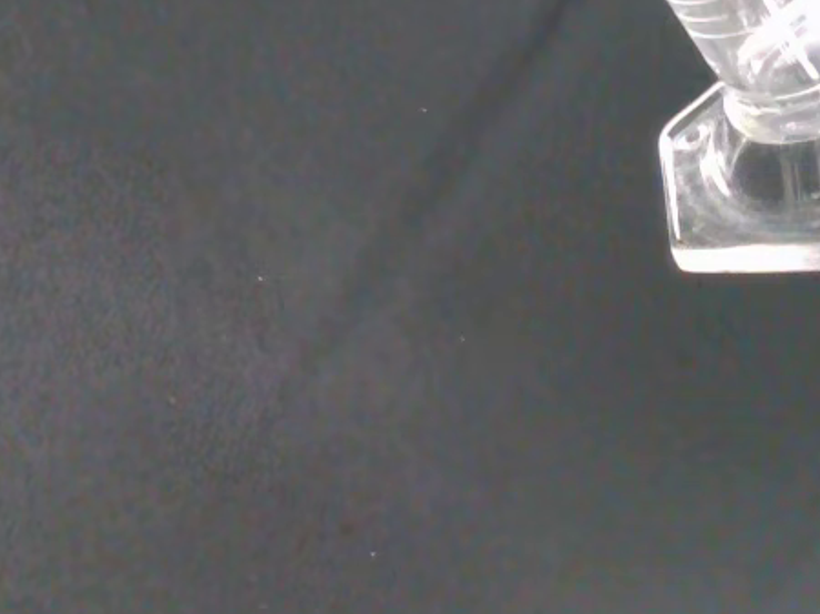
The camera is 28.2 centimetres above the table.
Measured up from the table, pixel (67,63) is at 0.0 centimetres.
